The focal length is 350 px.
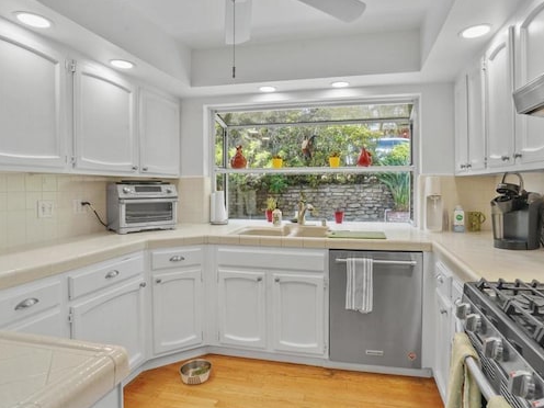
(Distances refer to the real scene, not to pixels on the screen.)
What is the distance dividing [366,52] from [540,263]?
5.93 ft

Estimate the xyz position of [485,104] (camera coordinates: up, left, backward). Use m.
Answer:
(0.57, -1.24, -1.92)

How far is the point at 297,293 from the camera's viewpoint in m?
2.40

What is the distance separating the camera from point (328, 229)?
2.77m

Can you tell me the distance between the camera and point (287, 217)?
10.8ft

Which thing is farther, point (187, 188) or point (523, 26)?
point (187, 188)

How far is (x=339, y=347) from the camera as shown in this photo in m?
2.34

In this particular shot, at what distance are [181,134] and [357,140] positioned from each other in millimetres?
1611

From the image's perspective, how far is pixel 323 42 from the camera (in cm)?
261

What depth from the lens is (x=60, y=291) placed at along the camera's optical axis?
176 centimetres

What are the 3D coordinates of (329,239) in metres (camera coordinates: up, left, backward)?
(-0.24, -0.39, -2.31)

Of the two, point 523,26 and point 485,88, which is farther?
point 485,88

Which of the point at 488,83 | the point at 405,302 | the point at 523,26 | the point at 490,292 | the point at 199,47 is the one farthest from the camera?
the point at 199,47

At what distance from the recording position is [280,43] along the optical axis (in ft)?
8.89

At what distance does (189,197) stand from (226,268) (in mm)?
1013

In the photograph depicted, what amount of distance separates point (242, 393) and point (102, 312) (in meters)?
0.95

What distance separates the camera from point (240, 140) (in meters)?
3.41

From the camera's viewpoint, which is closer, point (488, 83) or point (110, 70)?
point (488, 83)

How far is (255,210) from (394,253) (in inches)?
60.9

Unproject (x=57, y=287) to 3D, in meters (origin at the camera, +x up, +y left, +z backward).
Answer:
(-0.40, 1.01, -1.74)

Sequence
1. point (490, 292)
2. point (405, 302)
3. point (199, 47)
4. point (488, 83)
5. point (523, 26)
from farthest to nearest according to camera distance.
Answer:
point (199, 47), point (405, 302), point (488, 83), point (523, 26), point (490, 292)

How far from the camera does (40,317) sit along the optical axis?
1658 mm

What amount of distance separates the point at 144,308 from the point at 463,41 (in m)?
2.56
